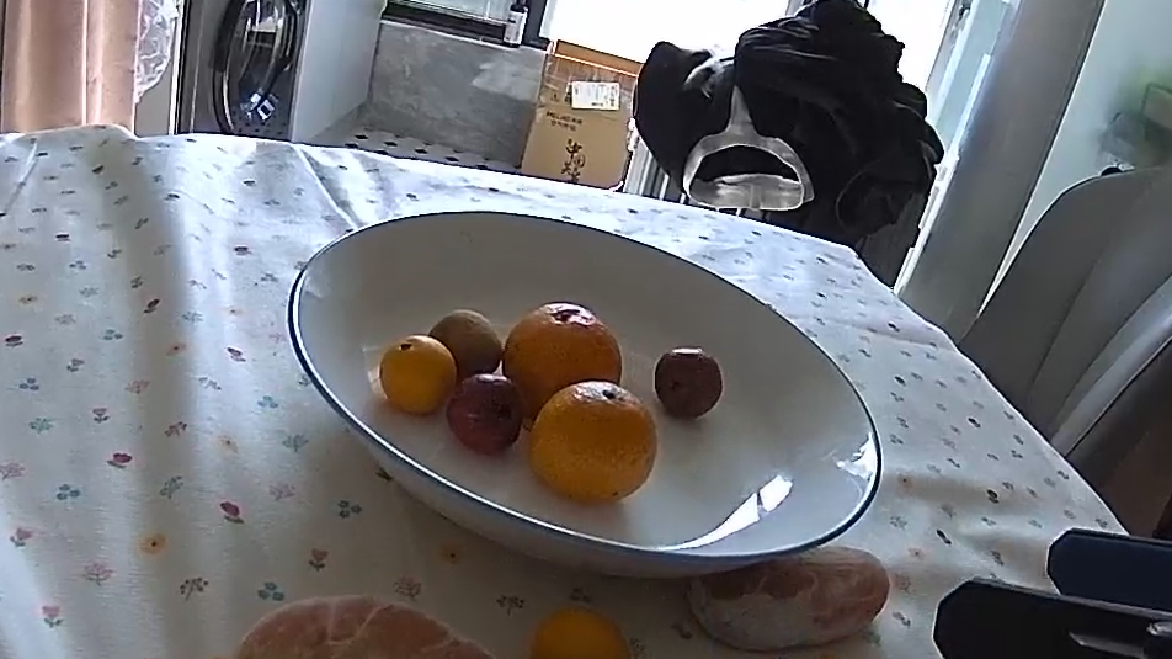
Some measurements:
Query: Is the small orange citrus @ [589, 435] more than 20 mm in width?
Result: yep
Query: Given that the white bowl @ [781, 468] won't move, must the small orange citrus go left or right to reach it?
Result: right
